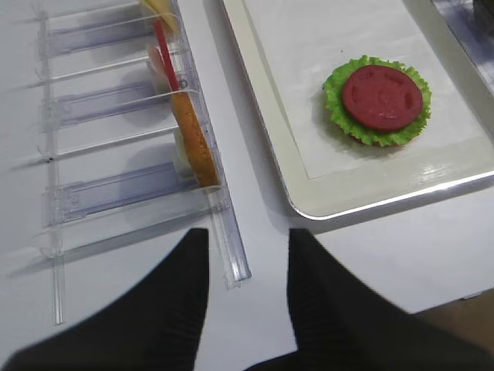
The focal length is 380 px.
> In your own frame, how far and which ways do you need to move to touch the red strip at 158,28? Use inches. Return JSON. Positive means right and down and forward.
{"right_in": -3.5, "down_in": -2.4, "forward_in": 12.4}
